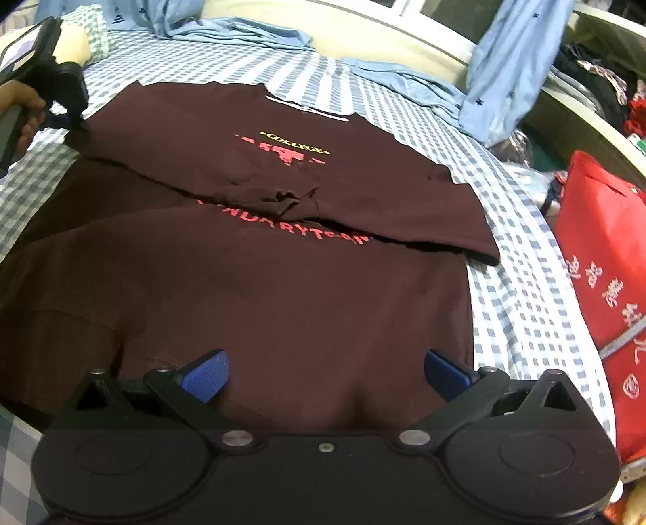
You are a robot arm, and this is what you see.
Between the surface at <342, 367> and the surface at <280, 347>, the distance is 5.1 centimeters.
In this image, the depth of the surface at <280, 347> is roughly 22.1 centimeters.
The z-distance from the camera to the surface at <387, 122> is 64.9 centimeters.
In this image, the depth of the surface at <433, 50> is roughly 93.3 centimeters.
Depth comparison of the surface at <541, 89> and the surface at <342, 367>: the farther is the surface at <541, 89>.
